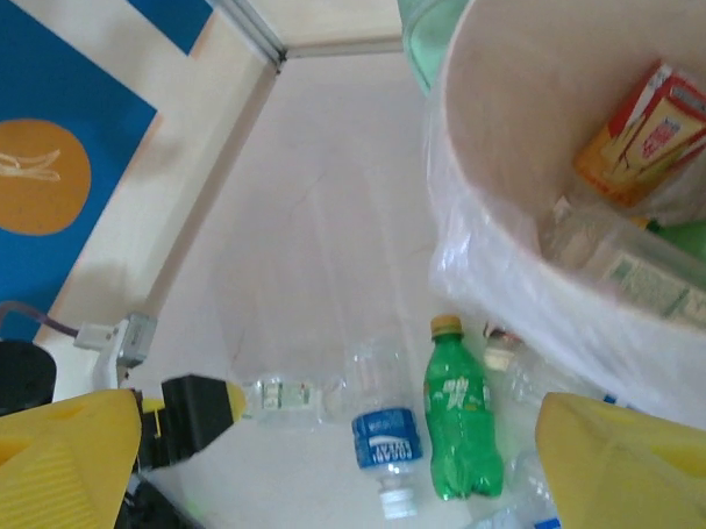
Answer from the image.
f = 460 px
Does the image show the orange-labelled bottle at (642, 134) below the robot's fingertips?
no
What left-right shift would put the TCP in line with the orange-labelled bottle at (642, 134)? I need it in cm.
right: 21.0 centimeters
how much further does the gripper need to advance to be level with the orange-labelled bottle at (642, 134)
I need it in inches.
9.7 inches
